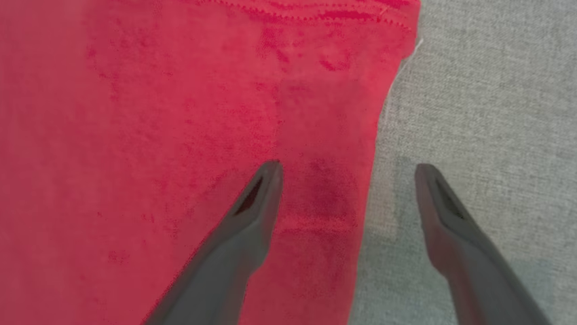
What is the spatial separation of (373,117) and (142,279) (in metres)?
0.102

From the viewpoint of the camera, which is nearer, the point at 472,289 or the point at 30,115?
the point at 472,289

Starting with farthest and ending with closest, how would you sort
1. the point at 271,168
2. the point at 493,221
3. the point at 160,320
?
the point at 493,221
the point at 271,168
the point at 160,320

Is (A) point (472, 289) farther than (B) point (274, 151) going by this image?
No

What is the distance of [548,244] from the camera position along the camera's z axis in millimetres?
119

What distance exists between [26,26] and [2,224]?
7.4cm

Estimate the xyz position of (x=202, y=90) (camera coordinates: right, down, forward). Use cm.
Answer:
(-3.1, -2.7, 12.6)

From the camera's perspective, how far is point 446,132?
0.403 ft

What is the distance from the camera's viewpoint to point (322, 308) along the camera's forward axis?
0.124m

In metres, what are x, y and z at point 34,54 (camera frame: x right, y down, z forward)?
(-0.094, -0.040, 0.132)

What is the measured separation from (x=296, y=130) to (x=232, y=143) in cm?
2.4

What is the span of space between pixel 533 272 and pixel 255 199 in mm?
114

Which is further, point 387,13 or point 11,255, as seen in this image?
point 11,255

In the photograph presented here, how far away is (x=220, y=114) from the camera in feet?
0.410

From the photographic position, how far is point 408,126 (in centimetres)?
12.4

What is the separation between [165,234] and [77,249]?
0.034 metres

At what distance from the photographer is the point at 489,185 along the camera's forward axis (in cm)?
12.1

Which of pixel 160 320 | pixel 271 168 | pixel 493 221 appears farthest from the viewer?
pixel 493 221

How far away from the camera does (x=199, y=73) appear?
12.7 centimetres

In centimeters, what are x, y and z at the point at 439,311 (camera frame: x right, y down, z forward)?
(5.8, 5.7, 12.5)

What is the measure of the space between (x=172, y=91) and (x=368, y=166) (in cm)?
7.7

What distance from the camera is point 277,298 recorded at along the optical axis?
0.404ft

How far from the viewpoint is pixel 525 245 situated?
0.120 m
